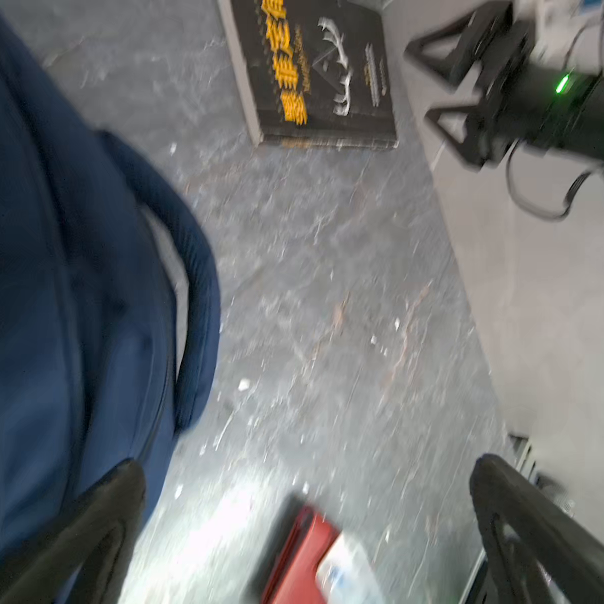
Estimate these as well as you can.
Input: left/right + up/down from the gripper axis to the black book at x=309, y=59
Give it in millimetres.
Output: 4 millimetres right, 129 millimetres up
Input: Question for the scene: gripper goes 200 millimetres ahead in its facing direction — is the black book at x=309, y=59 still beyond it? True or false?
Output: True
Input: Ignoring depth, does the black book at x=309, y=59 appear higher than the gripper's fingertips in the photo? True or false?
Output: True
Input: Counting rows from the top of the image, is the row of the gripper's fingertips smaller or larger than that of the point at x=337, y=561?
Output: Smaller
